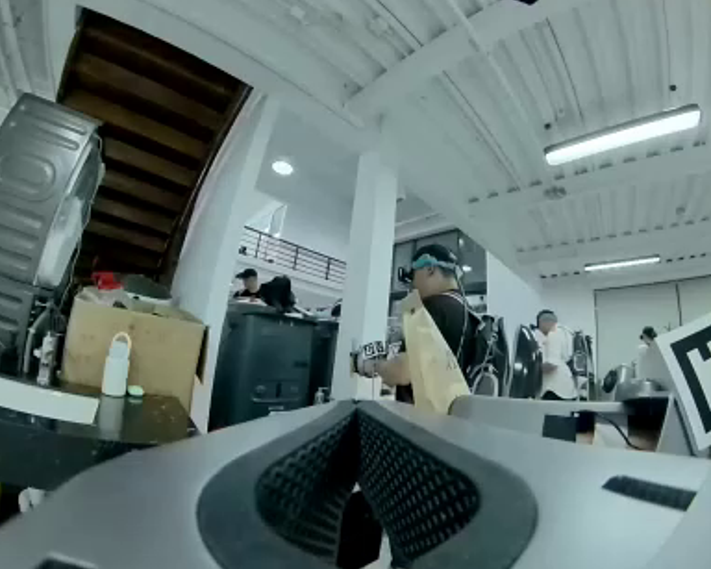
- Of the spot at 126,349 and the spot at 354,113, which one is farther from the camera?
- Of the spot at 354,113 and the spot at 126,349, the more distant from the viewpoint is the spot at 354,113.
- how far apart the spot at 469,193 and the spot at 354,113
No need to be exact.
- The actual distance between the spot at 469,193 and the spot at 354,113 is close to 1.8 meters.
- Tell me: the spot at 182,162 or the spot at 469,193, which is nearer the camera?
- Comparing the spot at 182,162 with the spot at 469,193, the nearer to the camera is the spot at 182,162.
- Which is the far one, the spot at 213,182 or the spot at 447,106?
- Between the spot at 447,106 and the spot at 213,182, the one that lies farther from the camera is the spot at 213,182.
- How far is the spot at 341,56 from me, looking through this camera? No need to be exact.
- The camera is separated from the spot at 341,56 by 1.5 meters.
